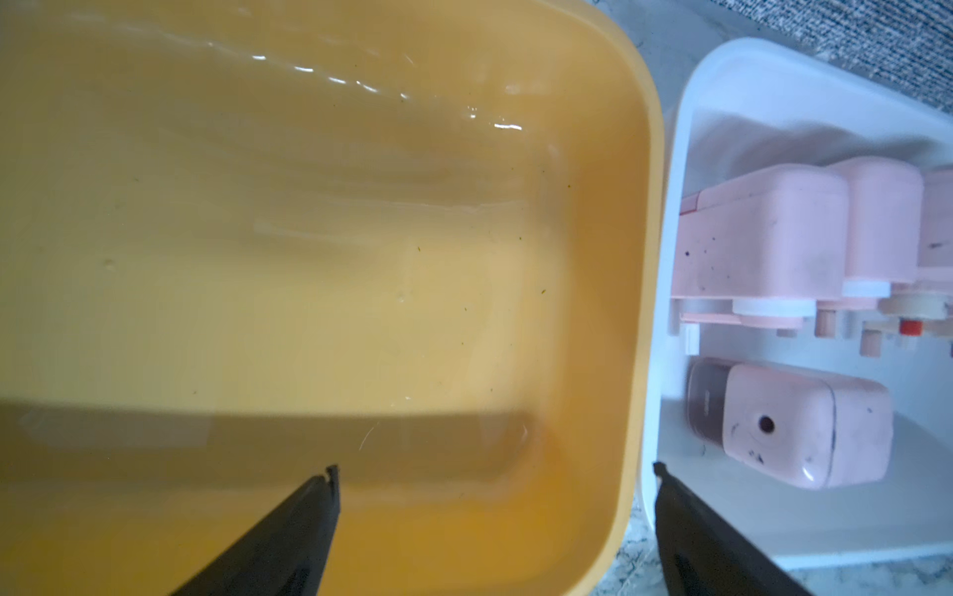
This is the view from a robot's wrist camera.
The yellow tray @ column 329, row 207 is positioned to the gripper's left.
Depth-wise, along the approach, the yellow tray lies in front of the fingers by 4.5 inches.
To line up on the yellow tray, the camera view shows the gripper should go up.
